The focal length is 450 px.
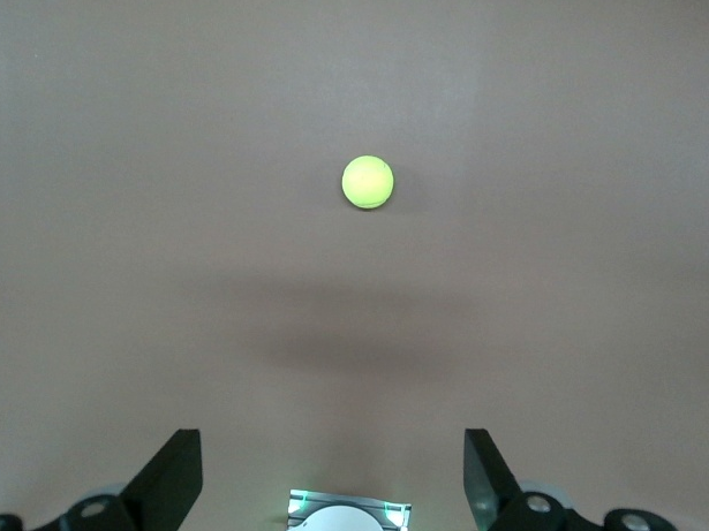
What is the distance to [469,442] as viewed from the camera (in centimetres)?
13.9

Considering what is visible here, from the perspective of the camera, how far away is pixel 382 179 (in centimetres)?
55.7

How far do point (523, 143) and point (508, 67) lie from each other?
9.8 cm

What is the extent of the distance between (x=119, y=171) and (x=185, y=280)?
0.172 m

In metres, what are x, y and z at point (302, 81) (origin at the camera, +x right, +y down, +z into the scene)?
(-0.067, -0.239, 0.579)

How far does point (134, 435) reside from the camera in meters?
0.695

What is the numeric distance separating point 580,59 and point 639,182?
18.1cm

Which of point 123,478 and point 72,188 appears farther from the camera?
point 123,478

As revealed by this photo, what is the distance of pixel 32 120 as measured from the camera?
60.1 cm

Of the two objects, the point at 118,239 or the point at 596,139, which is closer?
the point at 596,139

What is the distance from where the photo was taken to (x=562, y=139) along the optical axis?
58.3 centimetres

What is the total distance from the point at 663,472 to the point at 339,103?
0.737 meters

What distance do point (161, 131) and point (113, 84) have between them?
0.085 metres

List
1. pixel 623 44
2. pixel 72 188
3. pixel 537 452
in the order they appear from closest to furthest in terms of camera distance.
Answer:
1. pixel 623 44
2. pixel 72 188
3. pixel 537 452

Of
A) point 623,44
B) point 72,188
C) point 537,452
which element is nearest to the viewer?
point 623,44

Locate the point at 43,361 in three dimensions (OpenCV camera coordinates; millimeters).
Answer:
(-468, 144, 673)

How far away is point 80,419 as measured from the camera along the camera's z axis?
2.270 ft

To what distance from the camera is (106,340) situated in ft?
2.175

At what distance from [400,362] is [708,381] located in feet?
1.498

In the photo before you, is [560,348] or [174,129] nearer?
[174,129]

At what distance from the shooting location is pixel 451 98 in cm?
57.7

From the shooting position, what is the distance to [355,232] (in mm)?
618

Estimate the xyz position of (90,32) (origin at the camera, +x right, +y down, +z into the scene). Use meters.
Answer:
(-0.339, -0.299, 0.576)
